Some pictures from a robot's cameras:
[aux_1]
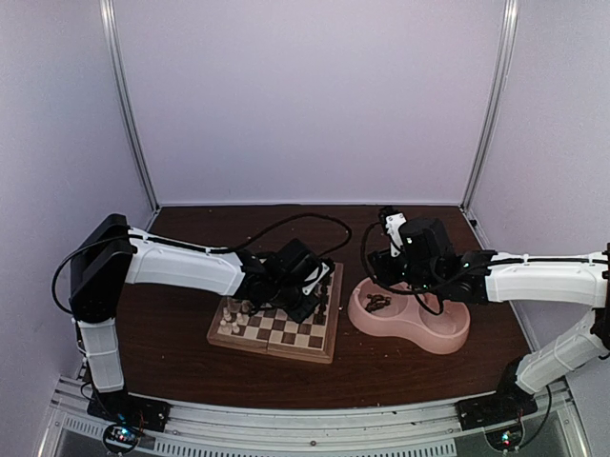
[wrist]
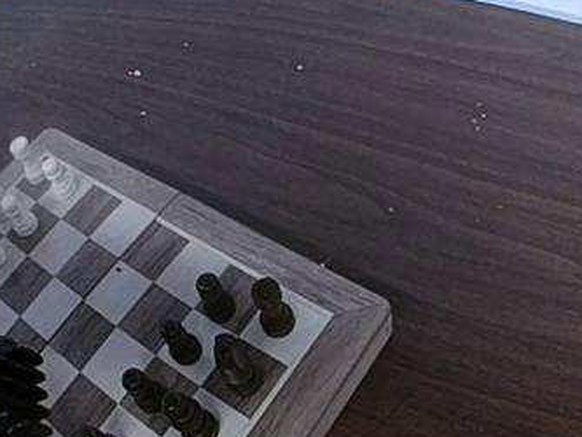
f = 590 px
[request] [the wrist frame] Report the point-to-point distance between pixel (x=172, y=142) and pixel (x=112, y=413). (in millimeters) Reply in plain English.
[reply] Taking depth into account, pixel (x=172, y=142) and pixel (x=112, y=413) are 205 mm apart.
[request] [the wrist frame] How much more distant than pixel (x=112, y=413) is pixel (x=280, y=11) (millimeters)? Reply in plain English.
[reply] Compared with pixel (x=112, y=413), pixel (x=280, y=11) is farther from the lens by 232 mm.
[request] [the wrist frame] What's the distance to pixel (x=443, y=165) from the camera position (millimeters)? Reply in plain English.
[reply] The estimated depth of pixel (x=443, y=165) from the camera is 359 mm.
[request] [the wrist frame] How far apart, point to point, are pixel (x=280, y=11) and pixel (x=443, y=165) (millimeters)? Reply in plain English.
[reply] The distance separating pixel (x=280, y=11) and pixel (x=443, y=165) is roughly 229 mm.
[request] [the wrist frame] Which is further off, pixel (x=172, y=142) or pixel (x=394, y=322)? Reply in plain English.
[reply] Between pixel (x=172, y=142) and pixel (x=394, y=322), the one lying at greater depth is pixel (x=172, y=142).
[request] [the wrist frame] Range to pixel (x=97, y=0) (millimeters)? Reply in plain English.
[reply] The distance between the lens and pixel (x=97, y=0) is 575 mm.
